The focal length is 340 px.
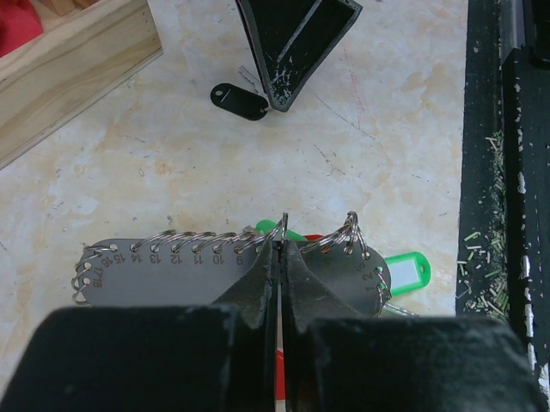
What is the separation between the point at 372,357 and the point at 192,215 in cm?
20.1

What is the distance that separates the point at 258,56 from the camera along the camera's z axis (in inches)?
7.76

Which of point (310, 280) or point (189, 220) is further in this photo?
point (189, 220)

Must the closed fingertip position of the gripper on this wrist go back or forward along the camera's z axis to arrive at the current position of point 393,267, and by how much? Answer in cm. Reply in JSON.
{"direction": "forward", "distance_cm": 5.0}

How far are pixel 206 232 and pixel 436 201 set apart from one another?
15.7 cm

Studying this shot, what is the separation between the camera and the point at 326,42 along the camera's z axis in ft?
0.647

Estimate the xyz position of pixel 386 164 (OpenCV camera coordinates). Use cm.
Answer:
(7.7, -3.1, 24.3)

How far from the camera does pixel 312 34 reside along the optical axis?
0.194m

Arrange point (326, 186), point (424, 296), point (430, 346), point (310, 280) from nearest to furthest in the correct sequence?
point (430, 346) < point (310, 280) < point (424, 296) < point (326, 186)

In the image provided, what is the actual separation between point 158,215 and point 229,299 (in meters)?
0.151

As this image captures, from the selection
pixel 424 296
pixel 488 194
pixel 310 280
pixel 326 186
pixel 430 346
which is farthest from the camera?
pixel 488 194

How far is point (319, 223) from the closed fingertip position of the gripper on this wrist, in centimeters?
7.7

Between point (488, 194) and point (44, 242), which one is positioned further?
point (488, 194)

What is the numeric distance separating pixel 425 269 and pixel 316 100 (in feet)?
0.494

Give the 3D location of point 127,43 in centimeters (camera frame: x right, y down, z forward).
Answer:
(-11.4, -12.3, 25.0)

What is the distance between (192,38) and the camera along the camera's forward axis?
11.53 inches

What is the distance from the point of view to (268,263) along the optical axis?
0.380 ft

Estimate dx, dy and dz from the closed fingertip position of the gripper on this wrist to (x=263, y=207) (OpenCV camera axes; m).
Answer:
(-0.012, -0.019, 0.076)

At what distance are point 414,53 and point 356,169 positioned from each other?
13.7 cm

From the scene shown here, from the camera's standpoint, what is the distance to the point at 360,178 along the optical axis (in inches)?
9.35

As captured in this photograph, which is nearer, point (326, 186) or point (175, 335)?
point (175, 335)

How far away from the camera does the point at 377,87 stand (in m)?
0.275

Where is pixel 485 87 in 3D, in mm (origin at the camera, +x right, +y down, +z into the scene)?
(187, -108, 301)

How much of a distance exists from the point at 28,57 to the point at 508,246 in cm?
34.0

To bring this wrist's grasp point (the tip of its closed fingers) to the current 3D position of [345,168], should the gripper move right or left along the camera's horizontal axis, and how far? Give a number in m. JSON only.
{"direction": "right", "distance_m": 0.046}

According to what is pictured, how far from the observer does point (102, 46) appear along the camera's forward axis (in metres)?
0.236

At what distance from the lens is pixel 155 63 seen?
27.9 cm
